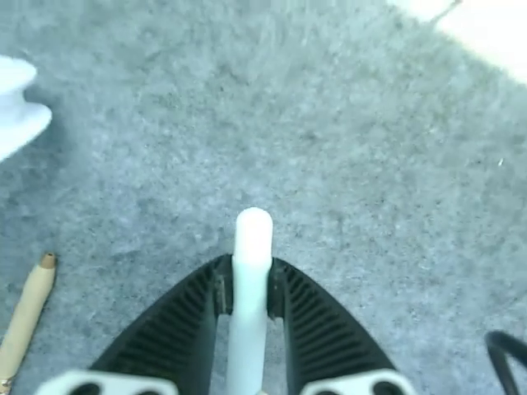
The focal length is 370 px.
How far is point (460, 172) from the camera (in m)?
0.167
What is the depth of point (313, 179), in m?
0.167
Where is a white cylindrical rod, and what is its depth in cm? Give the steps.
Position in the image: (253, 242)
Opposite edges: (233, 300), (266, 302)
Apparent size = sqrt((266 - 233)^2 + (302 - 300)^2) = 33 px
True size ≈ 1.2 cm
Distance from the camera = focal length * true size / apparent size = 370 * 1.2 / 33 = 13.5 cm
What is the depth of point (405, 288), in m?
0.180
